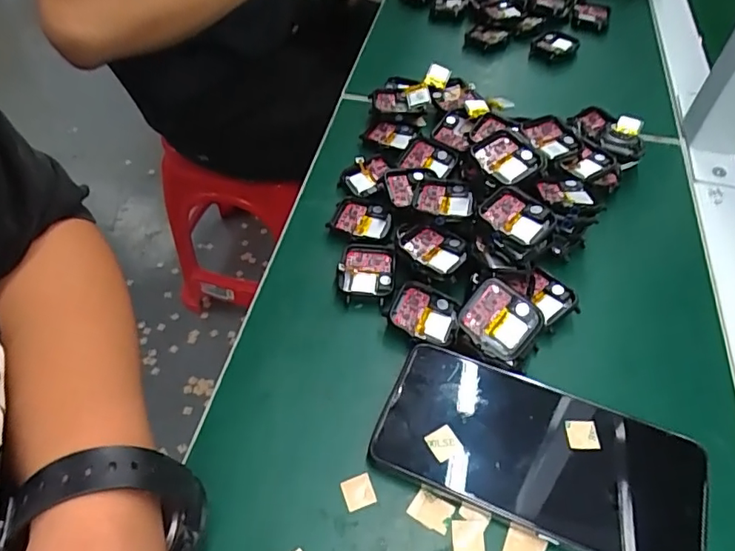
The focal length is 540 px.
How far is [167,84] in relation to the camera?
707 mm

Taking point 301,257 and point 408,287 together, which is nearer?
point 408,287

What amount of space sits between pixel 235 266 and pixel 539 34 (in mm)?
924

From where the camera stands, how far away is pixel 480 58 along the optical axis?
0.541 metres

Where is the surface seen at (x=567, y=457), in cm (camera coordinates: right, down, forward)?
(10.4, 9.4, 27.9)

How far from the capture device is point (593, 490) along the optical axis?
266 mm

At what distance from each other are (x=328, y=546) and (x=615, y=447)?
154 millimetres

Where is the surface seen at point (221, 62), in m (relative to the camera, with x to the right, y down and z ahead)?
(-0.184, -0.268, 0.679)

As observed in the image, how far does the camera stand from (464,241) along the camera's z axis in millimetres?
350

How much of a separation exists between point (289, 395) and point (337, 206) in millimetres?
152

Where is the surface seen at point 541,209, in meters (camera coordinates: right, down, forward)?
(0.110, -0.041, 0.339)

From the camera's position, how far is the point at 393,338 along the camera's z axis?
0.342 m

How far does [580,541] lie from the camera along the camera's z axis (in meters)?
0.256

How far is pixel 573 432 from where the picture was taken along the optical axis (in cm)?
28.6

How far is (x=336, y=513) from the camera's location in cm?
27.5

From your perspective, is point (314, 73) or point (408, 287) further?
point (314, 73)

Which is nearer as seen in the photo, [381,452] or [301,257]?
[381,452]

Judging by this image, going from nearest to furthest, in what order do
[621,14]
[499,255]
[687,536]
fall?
[687,536] → [499,255] → [621,14]

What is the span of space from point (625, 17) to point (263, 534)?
630 mm

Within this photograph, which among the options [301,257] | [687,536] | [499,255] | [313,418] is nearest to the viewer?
[687,536]

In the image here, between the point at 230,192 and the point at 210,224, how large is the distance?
476 millimetres

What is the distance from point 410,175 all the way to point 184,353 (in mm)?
888

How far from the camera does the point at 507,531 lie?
0.267 m
